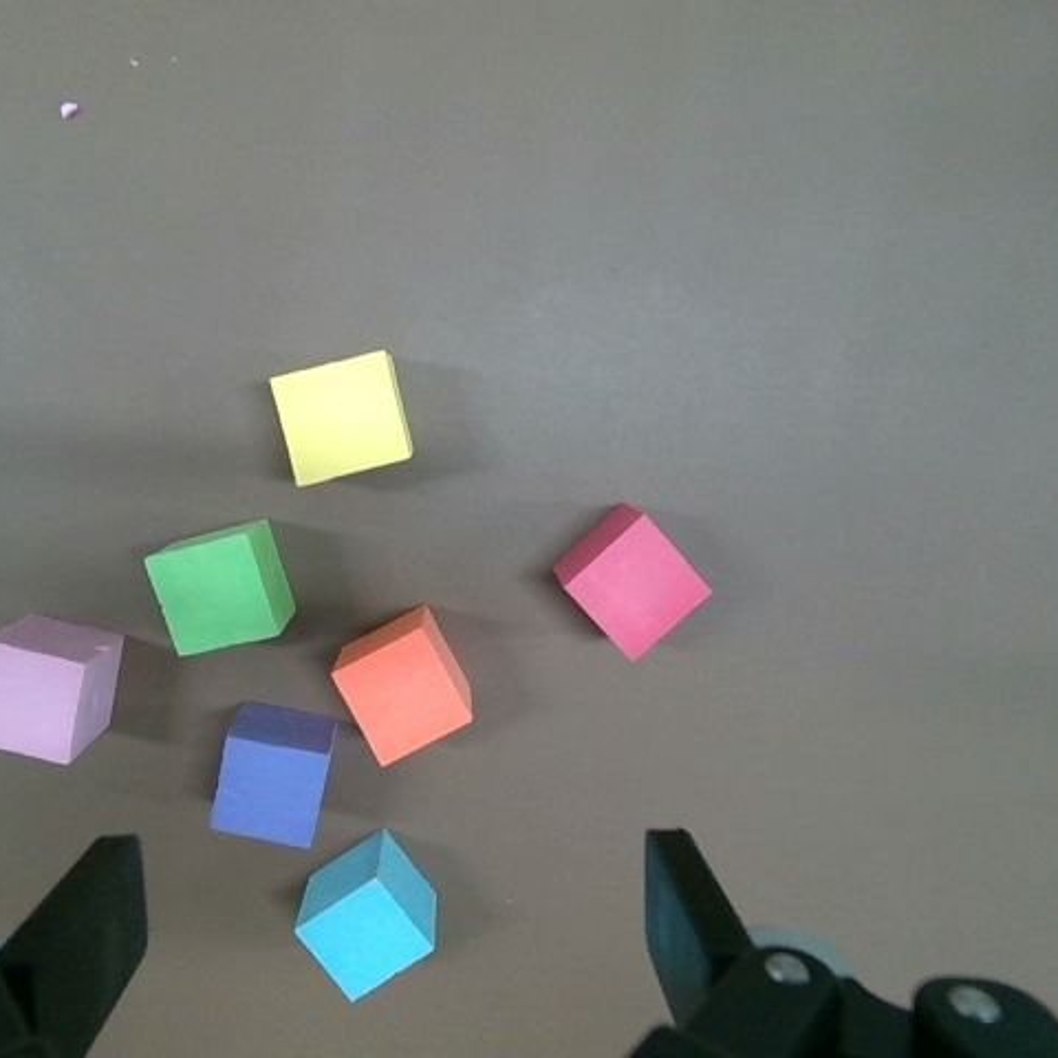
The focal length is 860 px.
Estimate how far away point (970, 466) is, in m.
0.515
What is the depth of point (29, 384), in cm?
51.0
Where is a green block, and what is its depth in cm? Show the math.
Pixel: (219, 583)
Opposite edges: (205, 534), (236, 642)
Size in pixels = √((236 - 205)² + (642 - 534)²) = 112 px
Physical size ≈ 6.2 cm
Distance from the camera = focal length × physical size / size in pixels = 860 × 6.2 / 112 = 47.6 cm
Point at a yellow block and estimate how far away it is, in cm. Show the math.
Pixel: (342, 408)
Opposite edges: (285, 432), (400, 403)
Size in pixels = √((400 - 285)² + (432 - 403)²) = 119 px
Physical size ≈ 6.4 cm
Distance from the camera = focal length × physical size / size in pixels = 860 × 6.4 / 119 = 46.3 cm
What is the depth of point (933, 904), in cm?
55.8
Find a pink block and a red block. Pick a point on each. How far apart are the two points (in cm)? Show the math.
Pink block: at (627, 574), depth ≈ 46.8 cm
Red block: at (400, 682), depth ≈ 47.6 cm
Offset in the image plane ≈ 13.9 cm
Depth offset = 47.6 - 46.8 = 0.8 cm
Distance = √(offset in the image plane² + depth offset²) = √(13.9² + 0.8²) = 13.9 cm
